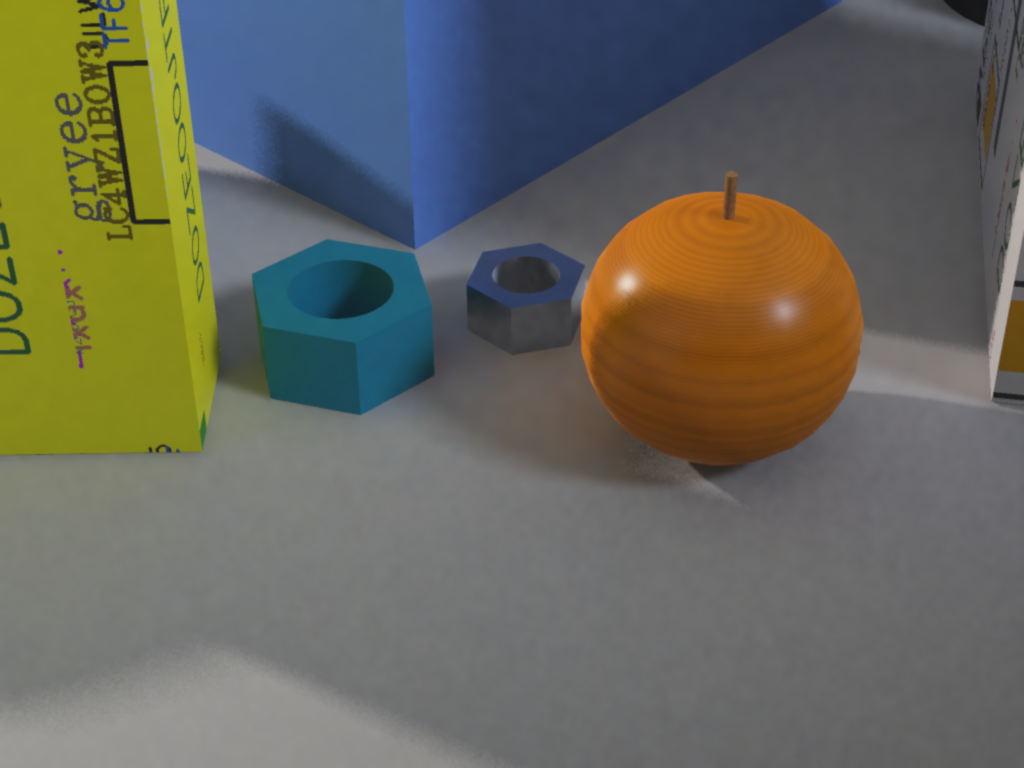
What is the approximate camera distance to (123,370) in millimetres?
386

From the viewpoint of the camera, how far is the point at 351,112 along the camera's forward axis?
45.9 centimetres

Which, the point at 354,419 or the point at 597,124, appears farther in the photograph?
the point at 597,124

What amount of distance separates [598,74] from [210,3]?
107 mm

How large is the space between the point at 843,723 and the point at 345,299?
163 millimetres

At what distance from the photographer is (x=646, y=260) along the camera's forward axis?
0.369 metres

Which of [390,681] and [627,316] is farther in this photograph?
[627,316]

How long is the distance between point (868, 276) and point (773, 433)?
9.9 cm

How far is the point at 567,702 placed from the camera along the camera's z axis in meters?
0.339

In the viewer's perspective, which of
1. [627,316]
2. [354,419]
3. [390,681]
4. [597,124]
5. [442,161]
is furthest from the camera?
[597,124]

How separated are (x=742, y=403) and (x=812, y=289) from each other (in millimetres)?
27

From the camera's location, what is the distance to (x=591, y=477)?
393 mm

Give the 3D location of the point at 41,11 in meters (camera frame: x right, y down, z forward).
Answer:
(-0.088, -0.069, 0.337)

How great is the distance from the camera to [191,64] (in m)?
0.497

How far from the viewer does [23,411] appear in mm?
392

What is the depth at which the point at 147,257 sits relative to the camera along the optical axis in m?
0.369

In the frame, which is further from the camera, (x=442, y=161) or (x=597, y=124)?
(x=597, y=124)

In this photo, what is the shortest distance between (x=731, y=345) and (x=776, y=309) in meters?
0.012

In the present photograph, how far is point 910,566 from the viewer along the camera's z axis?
1.211 feet

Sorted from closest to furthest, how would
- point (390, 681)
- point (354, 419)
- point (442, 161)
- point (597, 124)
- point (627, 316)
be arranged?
point (390, 681)
point (627, 316)
point (354, 419)
point (442, 161)
point (597, 124)

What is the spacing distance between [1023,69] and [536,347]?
130 mm

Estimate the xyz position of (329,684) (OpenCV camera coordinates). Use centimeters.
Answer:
(-3.5, 5.7, 34.4)

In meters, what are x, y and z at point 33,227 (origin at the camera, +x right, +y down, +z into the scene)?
(-0.097, -0.032, 0.365)
